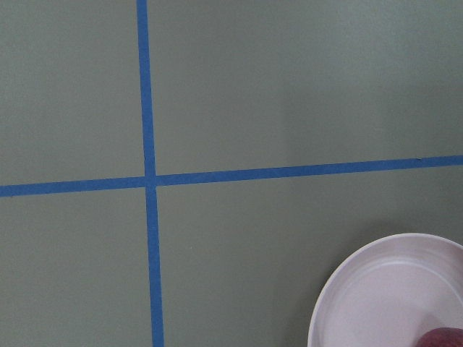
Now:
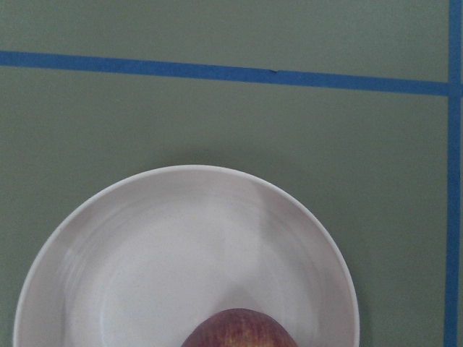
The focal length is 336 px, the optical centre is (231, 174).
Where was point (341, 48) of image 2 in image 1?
[459, 137]
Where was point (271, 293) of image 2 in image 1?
[451, 314]
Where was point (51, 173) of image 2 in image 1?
[288, 251]
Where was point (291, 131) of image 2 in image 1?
[439, 198]
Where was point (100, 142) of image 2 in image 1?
[316, 224]
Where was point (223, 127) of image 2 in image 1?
[394, 202]
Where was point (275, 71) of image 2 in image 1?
[421, 159]
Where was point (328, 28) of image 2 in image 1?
[448, 125]
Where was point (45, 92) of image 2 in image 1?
[275, 195]
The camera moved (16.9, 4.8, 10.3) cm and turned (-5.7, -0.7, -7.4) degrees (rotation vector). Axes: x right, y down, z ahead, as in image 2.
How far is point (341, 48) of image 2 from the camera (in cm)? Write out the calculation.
Match in image 1: (459, 137)
Lens distortion: small
Corrected for the turn = (459, 137) rotated by (5.7, 0.7, 7.4) degrees = (473, 133)
Parallax in x = 473 - 341 = 132 px
Pixels from centre = 473 - 231 = 242 px
Depth = (focal length × move right - pixels from centre × move ahead) / parallax = (336 × 16.9 - 242 × 10.3) / 132 = (5678.4 - 2492.6) / 132 = 3185.8 / 132 = 24.1 cm
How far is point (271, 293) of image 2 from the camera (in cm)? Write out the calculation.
Match in image 1: (451, 314)
Lens distortion: small
Corrected for the turn = (451, 314) rotated by (5.7, 0.7, 7.4) degrees = (431, 303)
Parallax in x = 431 - 271 = 160 px
Pixels from centre = 431 - 231 = 200 px
Depth = (focal length × move right - pixels from centre × move ahead) / parallax = (336 × 16.9 - 200 × 10.3) / 160 = (5678.4 - 2060) / 160 = 3618.4 / 160 = 22.6 cm
